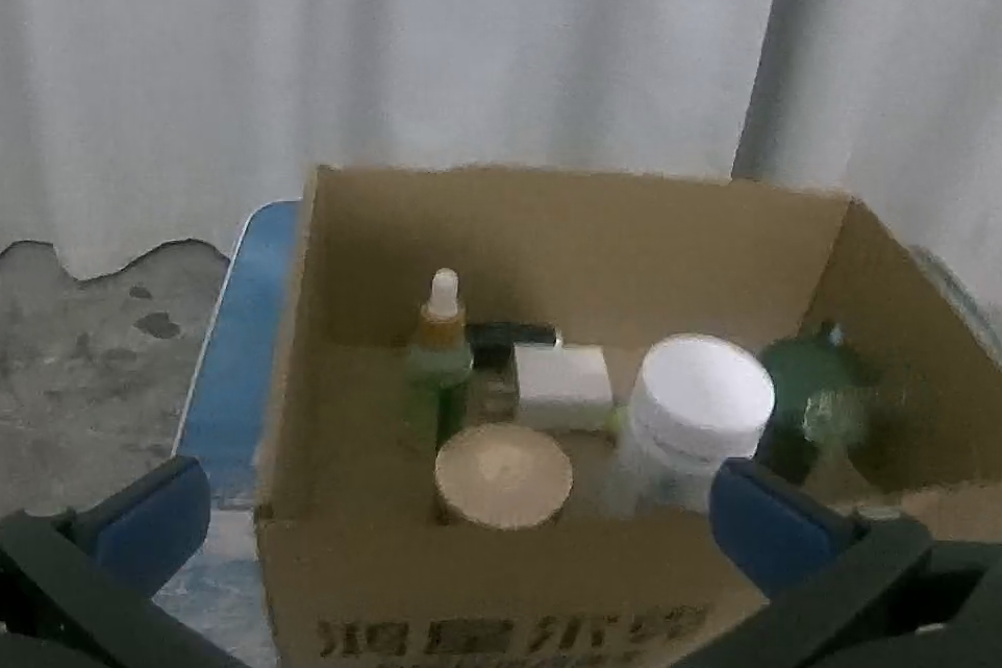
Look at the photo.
> From the camera's view, which way should the tan round lid be slid if it is meant to get closer to the white jar sideways: left or right?
right
> Which direction would be a mistaken instruction for sliding from the white jar over to the green dropper bottle at pixel (439, 364) in this image, right or left?
right
